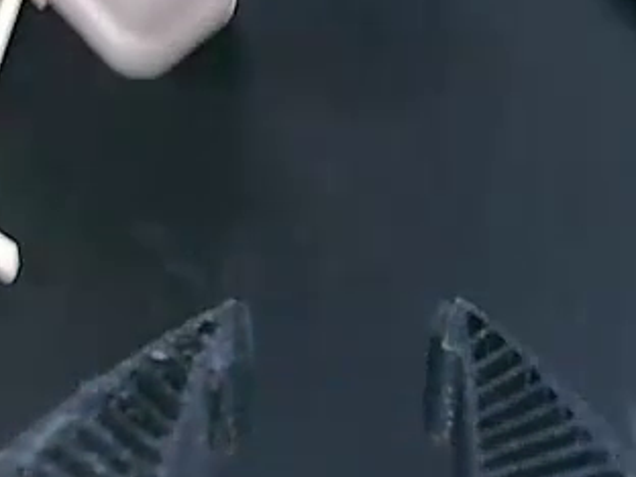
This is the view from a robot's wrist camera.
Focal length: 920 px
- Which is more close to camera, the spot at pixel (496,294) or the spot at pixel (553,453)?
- the spot at pixel (553,453)
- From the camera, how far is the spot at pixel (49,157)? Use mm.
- 357 mm
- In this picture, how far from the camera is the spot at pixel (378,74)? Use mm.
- 435 mm
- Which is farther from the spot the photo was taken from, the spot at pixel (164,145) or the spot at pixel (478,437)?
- the spot at pixel (164,145)
